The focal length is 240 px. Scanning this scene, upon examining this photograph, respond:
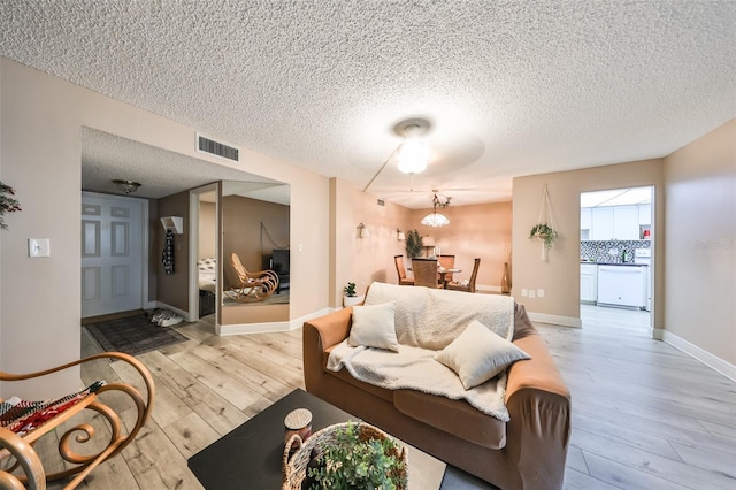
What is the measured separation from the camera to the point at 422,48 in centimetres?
143

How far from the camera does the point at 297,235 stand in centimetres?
364

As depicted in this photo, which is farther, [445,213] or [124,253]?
[445,213]

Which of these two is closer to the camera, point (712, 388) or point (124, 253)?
point (712, 388)

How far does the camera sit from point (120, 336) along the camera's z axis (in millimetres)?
3172

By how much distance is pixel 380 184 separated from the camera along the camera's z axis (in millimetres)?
4648

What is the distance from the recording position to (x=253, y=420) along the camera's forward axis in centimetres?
116

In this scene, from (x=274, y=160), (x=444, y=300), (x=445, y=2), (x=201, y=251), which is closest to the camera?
(x=445, y=2)

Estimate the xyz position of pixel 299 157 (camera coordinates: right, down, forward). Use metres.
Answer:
(-0.92, -1.19, 3.21)

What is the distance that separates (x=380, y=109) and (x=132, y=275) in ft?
17.2

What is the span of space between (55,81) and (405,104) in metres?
2.55

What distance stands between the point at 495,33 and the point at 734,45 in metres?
1.44

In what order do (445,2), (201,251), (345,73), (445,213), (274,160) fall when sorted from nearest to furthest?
(445,2)
(345,73)
(274,160)
(201,251)
(445,213)

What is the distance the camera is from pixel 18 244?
5.11 ft

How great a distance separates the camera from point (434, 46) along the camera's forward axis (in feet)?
4.64

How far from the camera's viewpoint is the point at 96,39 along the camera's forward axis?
4.52 ft

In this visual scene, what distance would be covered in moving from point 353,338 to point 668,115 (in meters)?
3.45

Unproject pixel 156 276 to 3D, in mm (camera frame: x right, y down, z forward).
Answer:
(-4061, 609, 4574)

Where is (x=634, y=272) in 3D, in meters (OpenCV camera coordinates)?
(5.04, 0.51, 4.50)

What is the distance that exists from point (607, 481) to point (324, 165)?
151 inches

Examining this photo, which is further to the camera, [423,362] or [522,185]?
[522,185]

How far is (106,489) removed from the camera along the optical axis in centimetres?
122

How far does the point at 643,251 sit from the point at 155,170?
845 cm
